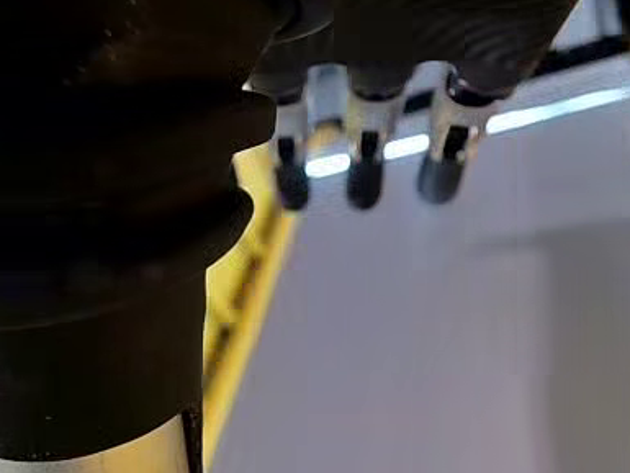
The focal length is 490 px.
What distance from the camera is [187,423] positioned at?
75 mm

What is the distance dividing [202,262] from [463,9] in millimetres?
66

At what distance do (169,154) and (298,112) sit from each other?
3.76 inches

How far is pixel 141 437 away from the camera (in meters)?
0.068

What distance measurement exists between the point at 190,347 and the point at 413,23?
72 mm

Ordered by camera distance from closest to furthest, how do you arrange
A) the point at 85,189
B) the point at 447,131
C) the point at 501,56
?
the point at 85,189
the point at 501,56
the point at 447,131

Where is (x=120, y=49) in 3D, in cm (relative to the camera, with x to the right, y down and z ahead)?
(-2.0, -1.9, 5.2)

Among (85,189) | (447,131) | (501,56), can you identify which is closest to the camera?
(85,189)

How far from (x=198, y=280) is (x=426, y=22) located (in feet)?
0.211

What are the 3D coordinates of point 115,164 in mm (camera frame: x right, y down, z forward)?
(-21, -8, 53)

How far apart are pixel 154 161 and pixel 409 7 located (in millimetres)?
59

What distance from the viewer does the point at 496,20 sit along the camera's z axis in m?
0.095

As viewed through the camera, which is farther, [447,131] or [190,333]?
[447,131]

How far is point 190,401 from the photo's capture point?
7.5 cm

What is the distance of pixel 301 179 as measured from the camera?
177mm

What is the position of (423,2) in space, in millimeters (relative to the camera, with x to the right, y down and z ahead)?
(19, -41, 90)

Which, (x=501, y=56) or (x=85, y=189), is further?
(x=501, y=56)

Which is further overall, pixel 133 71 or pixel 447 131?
pixel 447 131

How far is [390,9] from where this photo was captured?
9.2cm

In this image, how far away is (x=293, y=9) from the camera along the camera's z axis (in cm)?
7.0

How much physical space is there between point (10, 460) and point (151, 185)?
0.042m

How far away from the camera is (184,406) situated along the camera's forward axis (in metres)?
0.074

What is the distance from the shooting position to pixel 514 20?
0.313 ft
